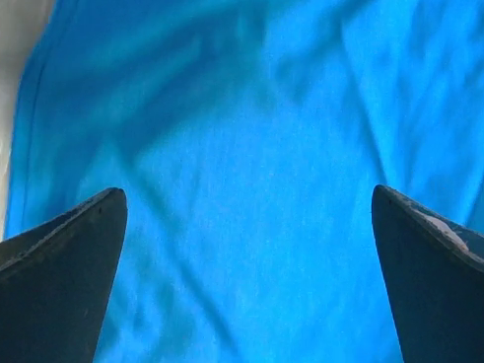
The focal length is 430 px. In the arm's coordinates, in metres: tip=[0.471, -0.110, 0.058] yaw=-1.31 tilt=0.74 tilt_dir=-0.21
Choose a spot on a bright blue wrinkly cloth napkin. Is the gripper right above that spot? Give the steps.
Bright blue wrinkly cloth napkin: pixel (270, 70)
Going straight down, the gripper lands at: (214, 168)
Offset right in the image: about 0.025 m
Offset up in the image: about 0.041 m
Image right, in the arm's axes = (cos(yaw), sin(yaw)) = (cos(-1.31), sin(-1.31)) = (0.258, -0.966)
Image up, in the arm's axes = (-sin(yaw), cos(yaw)) = (0.966, 0.258)
Move = offset right * image right + offset up * image up = 0.025 * (0.258, -0.966) + 0.041 * (0.966, 0.258) = (0.046, -0.014) m
New position = tip + move = (0.471, -0.110) + (0.046, -0.014) = (0.517, -0.124) m
Distance to move = sqrt(0.046^2 + (-0.014)^2) = 0.048 m
Lined up (within 0.02 m)? 0.048 >= 0.02, so no
